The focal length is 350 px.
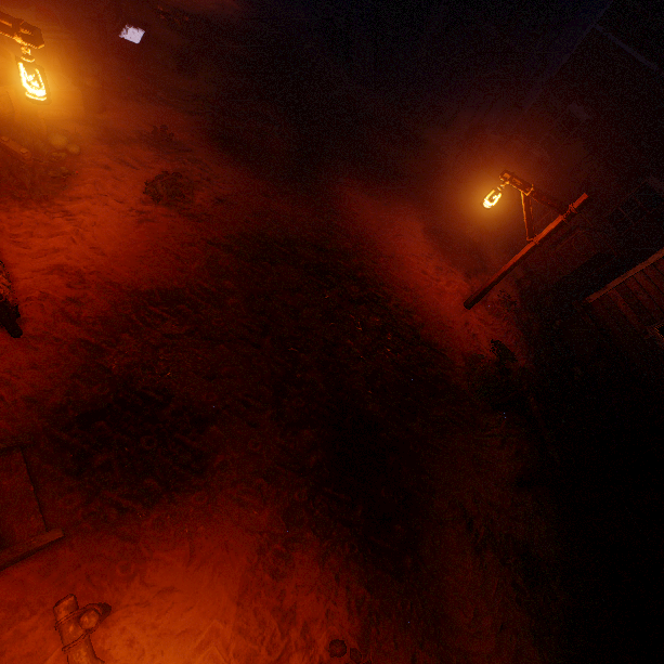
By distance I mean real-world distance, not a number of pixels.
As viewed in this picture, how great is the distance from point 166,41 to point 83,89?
4.91 meters

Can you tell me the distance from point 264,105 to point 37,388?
397 inches

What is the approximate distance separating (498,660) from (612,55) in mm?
16011

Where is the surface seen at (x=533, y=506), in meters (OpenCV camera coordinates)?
(3.68, 3.19, 6.31)

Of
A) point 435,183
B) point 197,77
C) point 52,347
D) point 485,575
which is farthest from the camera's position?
point 435,183

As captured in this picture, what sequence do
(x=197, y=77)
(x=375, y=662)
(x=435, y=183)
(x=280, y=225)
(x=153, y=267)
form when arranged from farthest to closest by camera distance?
(x=435, y=183) > (x=197, y=77) > (x=280, y=225) > (x=153, y=267) > (x=375, y=662)

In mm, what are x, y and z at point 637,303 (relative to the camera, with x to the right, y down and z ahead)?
(7106, -654, 8072)

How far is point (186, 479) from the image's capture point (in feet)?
14.9

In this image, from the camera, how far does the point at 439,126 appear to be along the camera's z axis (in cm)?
1564

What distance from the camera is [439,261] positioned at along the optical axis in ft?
31.5

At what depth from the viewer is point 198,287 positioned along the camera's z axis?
6.22 meters

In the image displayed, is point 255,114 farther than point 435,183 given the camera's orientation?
No

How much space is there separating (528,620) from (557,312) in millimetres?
8165

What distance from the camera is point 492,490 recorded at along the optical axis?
6.17m

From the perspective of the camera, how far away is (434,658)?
4448 mm

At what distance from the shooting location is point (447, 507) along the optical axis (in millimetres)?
5678

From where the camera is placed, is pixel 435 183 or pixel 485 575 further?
pixel 435 183

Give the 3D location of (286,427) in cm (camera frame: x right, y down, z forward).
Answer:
(-72, 149, 541)

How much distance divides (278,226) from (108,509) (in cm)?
608

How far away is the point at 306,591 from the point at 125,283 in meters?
5.31

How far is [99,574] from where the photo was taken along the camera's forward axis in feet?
12.2

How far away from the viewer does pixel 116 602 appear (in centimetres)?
367

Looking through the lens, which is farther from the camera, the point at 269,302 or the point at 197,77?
the point at 197,77
